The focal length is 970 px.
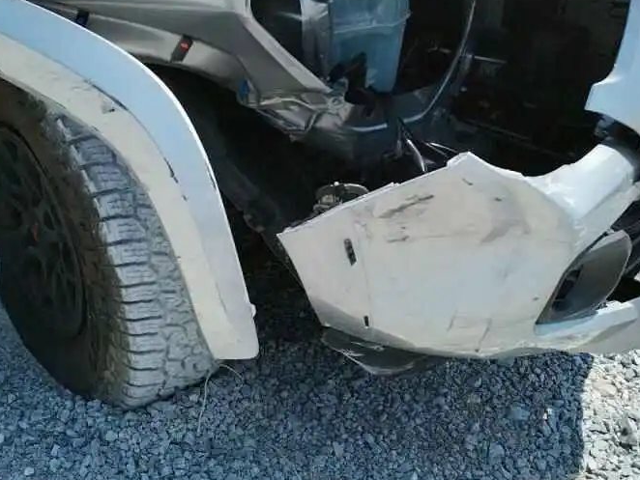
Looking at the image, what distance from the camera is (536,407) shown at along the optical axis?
2.33 meters

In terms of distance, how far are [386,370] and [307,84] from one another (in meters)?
0.59

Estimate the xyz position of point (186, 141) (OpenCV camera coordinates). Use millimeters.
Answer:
(-236, -174, 1699)

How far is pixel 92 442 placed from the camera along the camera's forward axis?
219 cm

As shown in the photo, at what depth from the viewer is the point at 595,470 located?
2166 mm

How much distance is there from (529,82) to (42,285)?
1191mm

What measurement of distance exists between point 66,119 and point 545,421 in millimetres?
1271

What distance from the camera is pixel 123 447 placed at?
218 cm

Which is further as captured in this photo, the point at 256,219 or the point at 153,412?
the point at 153,412

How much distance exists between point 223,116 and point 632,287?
0.90 m

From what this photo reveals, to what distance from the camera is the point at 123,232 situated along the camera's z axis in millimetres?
1943

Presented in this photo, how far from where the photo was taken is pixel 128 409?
224cm

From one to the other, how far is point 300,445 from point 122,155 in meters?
0.81

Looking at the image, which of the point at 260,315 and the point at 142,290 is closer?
the point at 142,290

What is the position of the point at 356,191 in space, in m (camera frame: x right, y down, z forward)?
(0.06, -0.09, 1.72)

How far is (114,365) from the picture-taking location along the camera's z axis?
7.02 ft

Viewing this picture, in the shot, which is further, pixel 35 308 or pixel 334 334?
pixel 35 308

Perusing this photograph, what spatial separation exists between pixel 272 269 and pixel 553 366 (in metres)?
0.76

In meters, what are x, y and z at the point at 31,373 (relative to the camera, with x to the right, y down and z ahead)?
(-0.71, 0.33, 2.38)

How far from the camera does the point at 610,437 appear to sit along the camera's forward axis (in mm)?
2252

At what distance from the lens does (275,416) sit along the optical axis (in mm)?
2272
